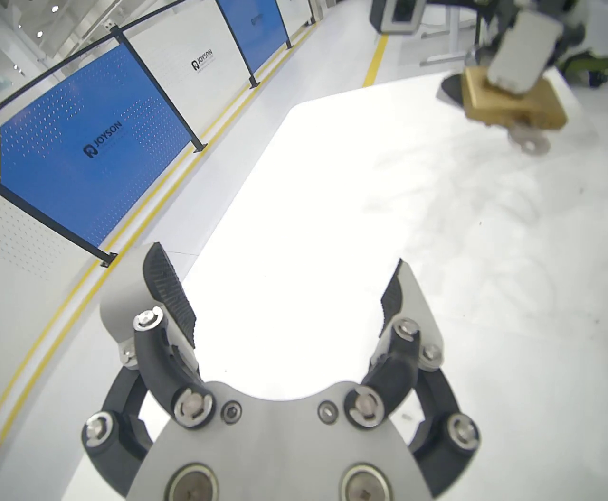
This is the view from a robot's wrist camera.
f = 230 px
- point (248, 25) camera range: 9.1ft
- nearest pick (the lock at (513, 106), point (73, 140)): the lock at (513, 106)
- point (391, 265) z distance from camera: 0.9ft
- less depth (point (40, 241) vs point (295, 75)): point (40, 241)
- point (468, 31) distance from viewpoint: 5.7ft
- depth of point (439, 26): 6.9ft
